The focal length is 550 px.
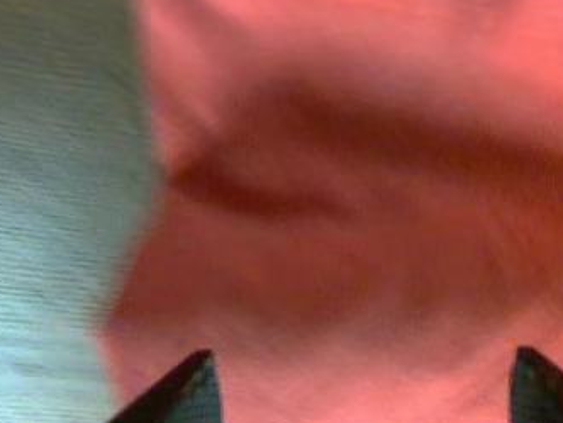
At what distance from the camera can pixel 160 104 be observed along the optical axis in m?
0.149

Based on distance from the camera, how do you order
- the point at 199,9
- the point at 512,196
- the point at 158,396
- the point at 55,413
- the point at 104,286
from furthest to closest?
the point at 55,413 > the point at 104,286 > the point at 512,196 > the point at 199,9 > the point at 158,396

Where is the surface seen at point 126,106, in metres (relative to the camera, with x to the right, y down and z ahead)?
(-0.040, -0.028, 0.150)

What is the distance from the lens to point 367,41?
138 mm

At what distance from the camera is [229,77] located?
14.4 centimetres

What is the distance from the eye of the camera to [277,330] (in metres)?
0.177

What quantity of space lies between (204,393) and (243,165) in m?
0.078

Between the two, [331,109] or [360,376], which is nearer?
[331,109]

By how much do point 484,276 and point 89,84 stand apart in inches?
4.91

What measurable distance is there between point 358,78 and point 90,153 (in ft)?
0.245

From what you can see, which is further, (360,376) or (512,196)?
(360,376)

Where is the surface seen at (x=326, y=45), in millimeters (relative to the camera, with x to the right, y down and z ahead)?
(12, -42, 139)

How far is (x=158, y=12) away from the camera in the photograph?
0.138 m

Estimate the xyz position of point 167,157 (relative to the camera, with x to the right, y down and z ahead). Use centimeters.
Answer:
(-3.0, -1.5, 15.6)

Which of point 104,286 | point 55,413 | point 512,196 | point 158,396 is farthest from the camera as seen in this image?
point 55,413

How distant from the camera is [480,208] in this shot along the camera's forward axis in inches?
6.24

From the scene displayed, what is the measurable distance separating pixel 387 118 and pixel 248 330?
3.12 inches

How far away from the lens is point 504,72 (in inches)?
5.47

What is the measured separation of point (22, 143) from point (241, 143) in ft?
0.187

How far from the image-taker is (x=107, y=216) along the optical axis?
0.166 meters

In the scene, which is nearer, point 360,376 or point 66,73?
point 66,73

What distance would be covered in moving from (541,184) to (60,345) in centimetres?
15.9

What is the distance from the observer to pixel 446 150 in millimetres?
152
